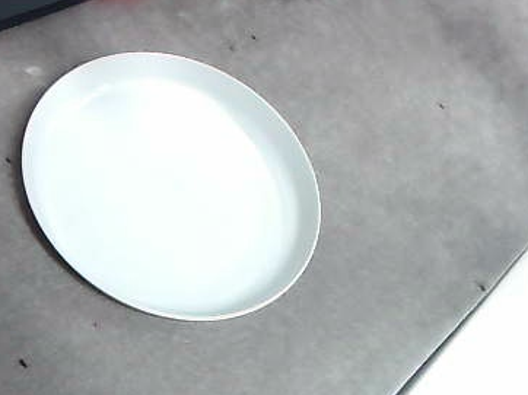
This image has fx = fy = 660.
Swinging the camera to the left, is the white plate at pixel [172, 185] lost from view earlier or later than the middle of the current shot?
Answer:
later
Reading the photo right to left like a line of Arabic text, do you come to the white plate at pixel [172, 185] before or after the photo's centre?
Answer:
after
